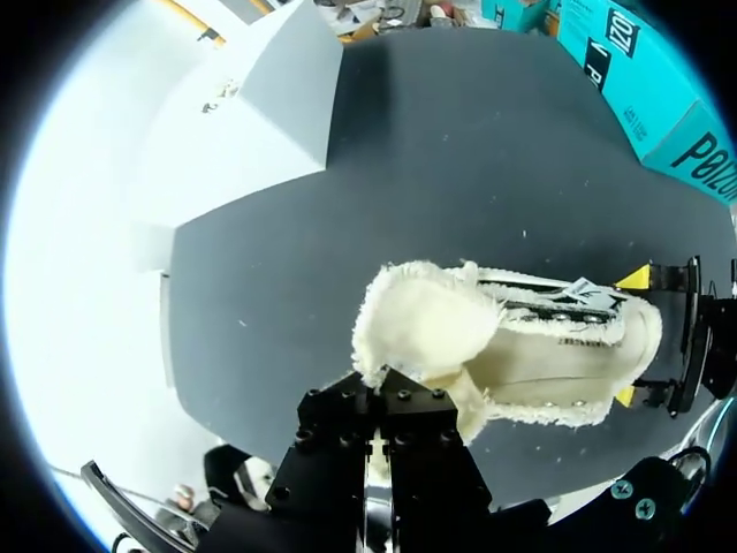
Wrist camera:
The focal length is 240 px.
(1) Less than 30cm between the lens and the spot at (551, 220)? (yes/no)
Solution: Yes
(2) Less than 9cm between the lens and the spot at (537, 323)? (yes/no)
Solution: No
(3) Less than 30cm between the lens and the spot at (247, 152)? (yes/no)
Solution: Yes
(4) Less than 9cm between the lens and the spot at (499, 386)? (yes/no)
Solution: No
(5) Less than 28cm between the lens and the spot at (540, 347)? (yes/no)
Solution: Yes
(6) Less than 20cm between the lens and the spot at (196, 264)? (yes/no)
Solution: No
